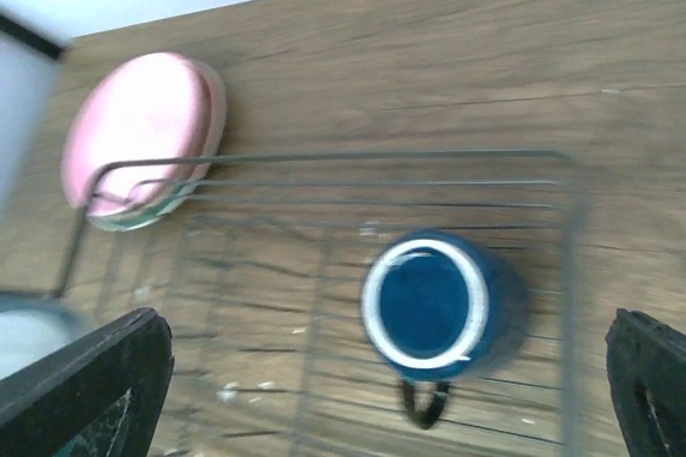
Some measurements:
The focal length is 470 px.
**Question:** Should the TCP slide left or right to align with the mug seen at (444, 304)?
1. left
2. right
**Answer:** 2. right

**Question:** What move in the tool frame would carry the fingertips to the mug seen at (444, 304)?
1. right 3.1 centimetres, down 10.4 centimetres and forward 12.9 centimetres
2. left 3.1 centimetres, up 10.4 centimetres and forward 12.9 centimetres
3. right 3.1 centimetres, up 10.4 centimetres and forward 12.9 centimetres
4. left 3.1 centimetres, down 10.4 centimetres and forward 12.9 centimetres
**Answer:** 1. right 3.1 centimetres, down 10.4 centimetres and forward 12.9 centimetres

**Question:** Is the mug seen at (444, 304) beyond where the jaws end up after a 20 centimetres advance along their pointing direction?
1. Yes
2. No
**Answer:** 2. No

